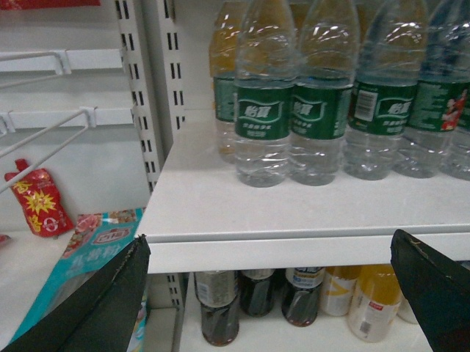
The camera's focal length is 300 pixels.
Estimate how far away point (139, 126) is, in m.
0.58
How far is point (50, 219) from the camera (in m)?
0.63
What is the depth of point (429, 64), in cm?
30.6
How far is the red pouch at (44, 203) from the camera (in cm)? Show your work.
Real span ≈ 8.4 cm
Opposite edges: (24, 213), (59, 196)
Apparent span = √((59 - 24)² + (213 - 196)²) = 39 px
Distance = focal length · real span / apparent span = 300 · 8.4 / 39 = 64.6 cm
